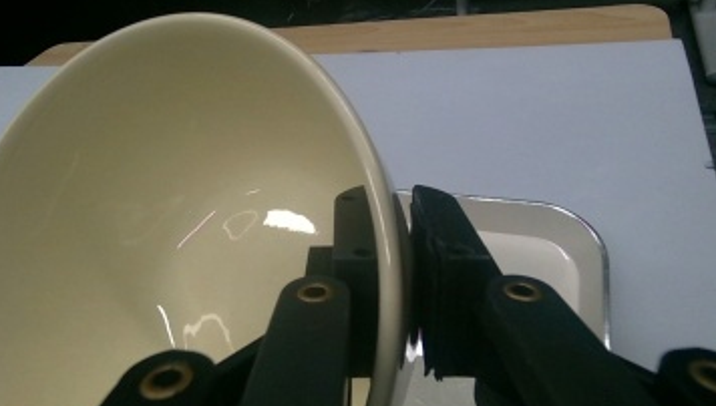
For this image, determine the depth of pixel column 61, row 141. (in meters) About 0.153 meters.
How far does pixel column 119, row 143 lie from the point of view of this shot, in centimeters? About 16.3 centimeters.
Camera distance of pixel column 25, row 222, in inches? About 6.0 inches.
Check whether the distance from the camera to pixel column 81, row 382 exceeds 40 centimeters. Nope.
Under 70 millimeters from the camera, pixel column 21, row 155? Nope.
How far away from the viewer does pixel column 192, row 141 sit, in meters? About 0.167 meters.
